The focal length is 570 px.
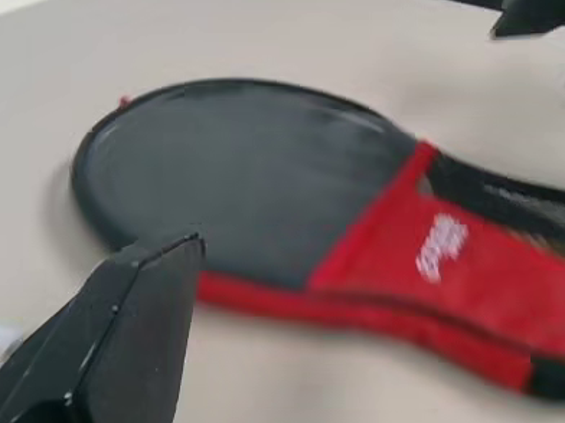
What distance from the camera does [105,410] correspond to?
0.217ft

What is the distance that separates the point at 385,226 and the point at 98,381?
9.20 inches

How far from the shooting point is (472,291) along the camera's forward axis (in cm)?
24.6

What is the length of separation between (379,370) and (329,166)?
14.4cm

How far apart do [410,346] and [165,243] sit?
169 mm

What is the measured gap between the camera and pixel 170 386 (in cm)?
8.7

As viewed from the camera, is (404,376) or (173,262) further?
(404,376)

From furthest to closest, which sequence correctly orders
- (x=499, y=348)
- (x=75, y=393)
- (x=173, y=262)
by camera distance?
(x=499, y=348) > (x=173, y=262) > (x=75, y=393)

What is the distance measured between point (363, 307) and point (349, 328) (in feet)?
0.043

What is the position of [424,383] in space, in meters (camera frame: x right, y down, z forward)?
(0.056, 0.068, 0.221)

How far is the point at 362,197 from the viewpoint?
1.025 feet

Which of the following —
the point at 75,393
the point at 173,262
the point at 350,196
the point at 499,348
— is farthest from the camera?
the point at 350,196

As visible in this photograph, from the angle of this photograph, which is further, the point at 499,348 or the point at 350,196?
the point at 350,196

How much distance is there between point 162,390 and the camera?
0.083 metres

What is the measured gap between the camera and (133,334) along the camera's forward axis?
7.3cm

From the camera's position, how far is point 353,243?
27.4cm

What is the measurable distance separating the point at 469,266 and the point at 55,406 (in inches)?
9.01

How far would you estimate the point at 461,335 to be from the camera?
224 mm

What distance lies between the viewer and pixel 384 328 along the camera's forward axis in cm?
23.5

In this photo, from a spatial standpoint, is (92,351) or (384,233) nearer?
(92,351)

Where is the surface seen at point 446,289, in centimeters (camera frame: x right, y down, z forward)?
(7.3, 3.5, 24.7)

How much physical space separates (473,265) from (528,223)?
59 millimetres

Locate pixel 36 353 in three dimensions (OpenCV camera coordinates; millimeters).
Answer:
(-27, 16, 67)
